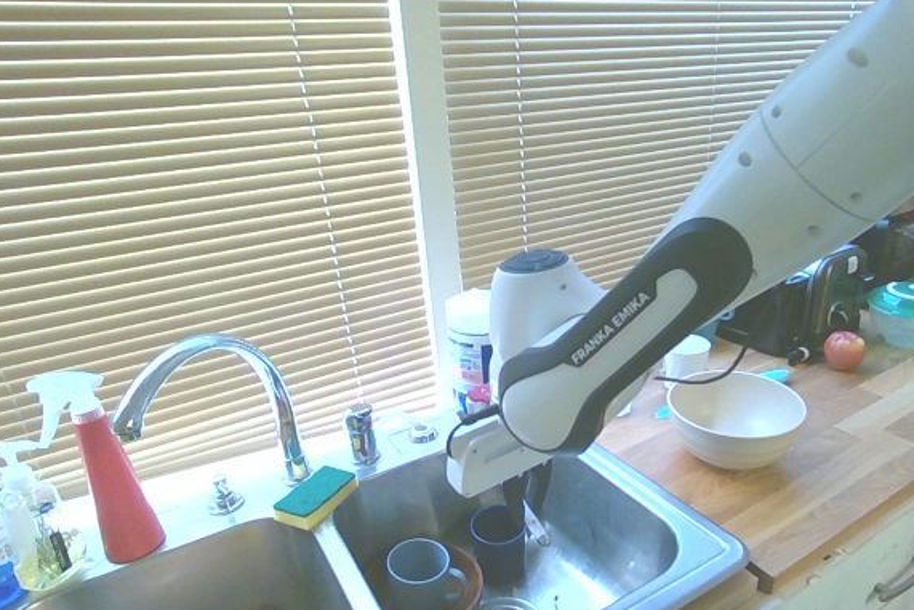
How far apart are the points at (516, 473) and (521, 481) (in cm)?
1.7
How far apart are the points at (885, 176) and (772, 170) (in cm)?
6.3
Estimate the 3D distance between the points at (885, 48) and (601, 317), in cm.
23.1
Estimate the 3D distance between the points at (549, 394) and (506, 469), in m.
0.22
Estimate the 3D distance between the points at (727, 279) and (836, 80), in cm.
12.9
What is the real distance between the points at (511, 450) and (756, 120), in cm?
41.4
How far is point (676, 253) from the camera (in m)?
0.42
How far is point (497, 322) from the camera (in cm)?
62.2
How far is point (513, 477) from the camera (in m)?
0.73
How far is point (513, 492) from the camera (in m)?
0.75
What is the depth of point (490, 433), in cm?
66.2
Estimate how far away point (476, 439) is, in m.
0.65
